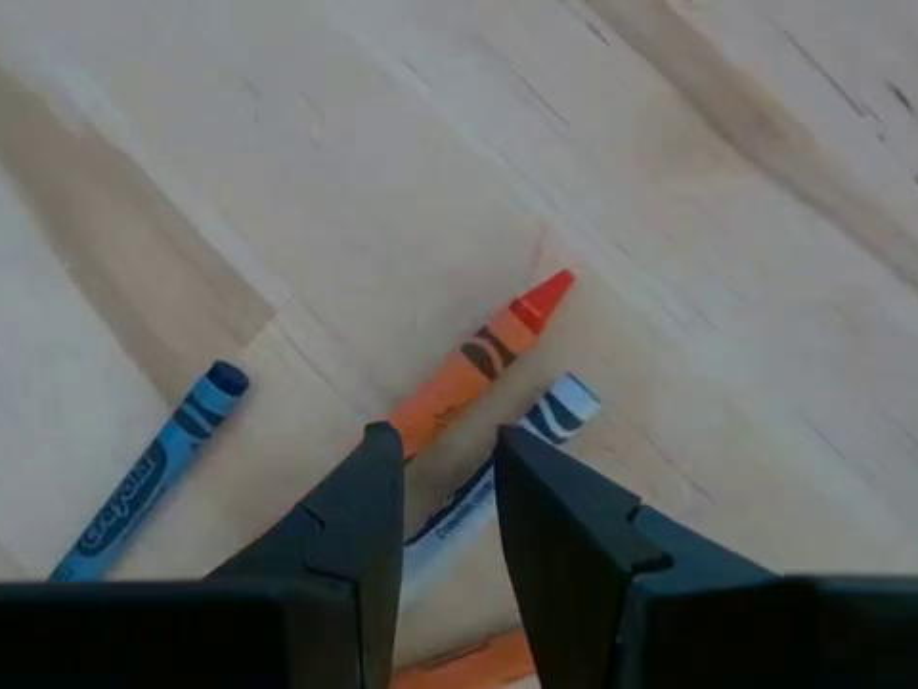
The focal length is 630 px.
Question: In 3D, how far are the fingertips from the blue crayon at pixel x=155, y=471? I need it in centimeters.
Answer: Around 6.1 cm to the blue crayon at pixel x=155, y=471.

